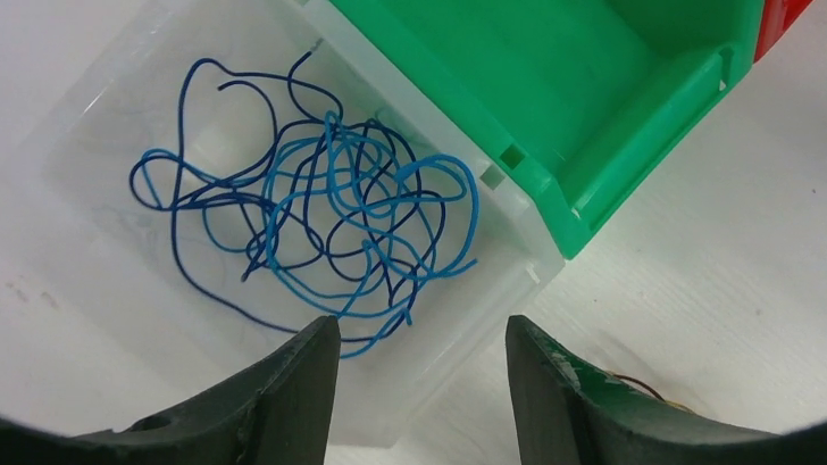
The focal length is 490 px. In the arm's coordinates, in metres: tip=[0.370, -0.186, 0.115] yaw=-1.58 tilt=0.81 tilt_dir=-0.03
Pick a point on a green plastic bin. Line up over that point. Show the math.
Green plastic bin: at (575, 74)
Where the gripper would land: (420, 286)
Error right in the image ≈ 0.078 m
Error up in the image ≈ 0.105 m
Image right, in the arm's axes = (cos(yaw), sin(yaw)) = (cos(-1.58), sin(-1.58)) = (-0.009, -1.000)
Image up, in the arm's axes = (-sin(yaw), cos(yaw)) = (1.000, -0.009)
Move = error right * image right + error up * image up = 0.078 * (-0.009, -1.000) + 0.105 * (1.000, -0.009) = (0.104, -0.079) m
New position = tip + move = (0.370, -0.186) + (0.104, -0.079) = (0.474, -0.265) m
Distance to move = sqrt(0.104^2 + (-0.079)^2) = 0.131 m
Already lined up (within 0.02 m)? 0.131 >= 0.02, so no
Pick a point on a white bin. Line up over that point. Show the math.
White bin: at (97, 245)
Where the gripper would land: (420, 286)
Error right in the image ≈ -0.112 m
Error up in the image ≈ 0.024 m
Image right, in the arm's axes = (cos(yaw), sin(yaw)) = (cos(-1.58), sin(-1.58)) = (-0.009, -1.000)
Image up, in the arm's axes = (-sin(yaw), cos(yaw)) = (1.000, -0.009)
Move = error right * image right + error up * image up = -0.112 * (-0.009, -1.000) + 0.024 * (1.000, -0.009) = (0.025, 0.112) m
New position = tip + move = (0.370, -0.186) + (0.025, 0.112) = (0.395, -0.074) m
Distance to move = sqrt(0.025^2 + 0.112^2) = 0.115 m
Already lined up (within 0.02 m)? 0.115 >= 0.02, so no
